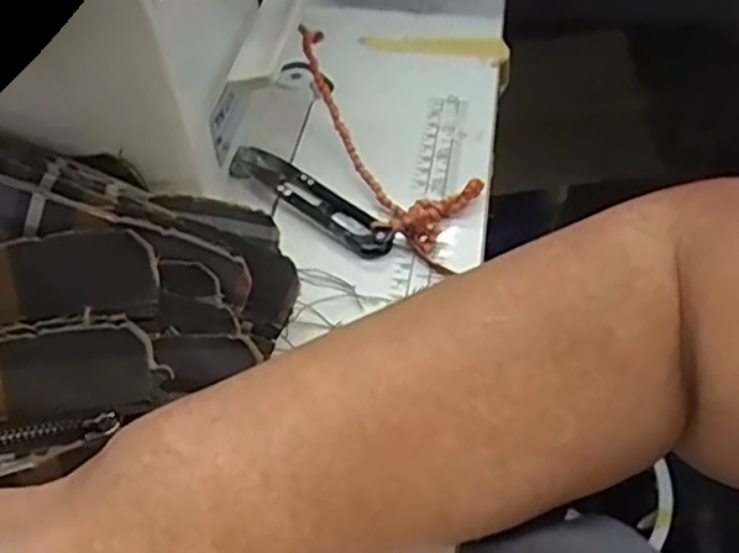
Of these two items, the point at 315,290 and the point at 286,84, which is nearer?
the point at 315,290

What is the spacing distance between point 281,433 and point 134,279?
0.300 feet

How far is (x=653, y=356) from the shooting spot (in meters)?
0.236

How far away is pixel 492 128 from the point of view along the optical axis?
0.405m

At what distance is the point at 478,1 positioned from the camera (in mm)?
495

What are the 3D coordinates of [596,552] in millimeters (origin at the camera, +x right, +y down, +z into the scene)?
(144, 176, 463)

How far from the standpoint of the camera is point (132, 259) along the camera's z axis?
0.271 meters

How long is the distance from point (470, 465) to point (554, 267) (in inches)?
2.82

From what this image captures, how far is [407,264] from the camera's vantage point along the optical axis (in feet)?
1.128

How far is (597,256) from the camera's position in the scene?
0.243 meters

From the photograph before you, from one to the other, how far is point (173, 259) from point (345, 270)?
0.286 ft

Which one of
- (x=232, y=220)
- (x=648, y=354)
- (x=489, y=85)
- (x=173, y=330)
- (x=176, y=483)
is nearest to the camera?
(x=176, y=483)

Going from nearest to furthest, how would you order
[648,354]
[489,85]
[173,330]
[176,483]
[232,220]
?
[176,483], [648,354], [173,330], [232,220], [489,85]

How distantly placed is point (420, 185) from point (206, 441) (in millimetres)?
206

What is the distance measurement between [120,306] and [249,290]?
0.049 m

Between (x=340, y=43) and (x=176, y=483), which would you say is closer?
(x=176, y=483)

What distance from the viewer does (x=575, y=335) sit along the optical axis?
23.7cm

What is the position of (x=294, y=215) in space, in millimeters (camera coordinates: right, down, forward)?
(-37, -31, 364)

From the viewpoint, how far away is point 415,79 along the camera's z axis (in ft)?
1.442

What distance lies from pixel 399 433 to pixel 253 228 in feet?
0.404

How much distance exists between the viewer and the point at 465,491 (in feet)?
0.763

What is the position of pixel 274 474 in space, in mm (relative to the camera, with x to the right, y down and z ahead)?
(-28, 59, 218)

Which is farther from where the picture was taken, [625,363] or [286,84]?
[286,84]
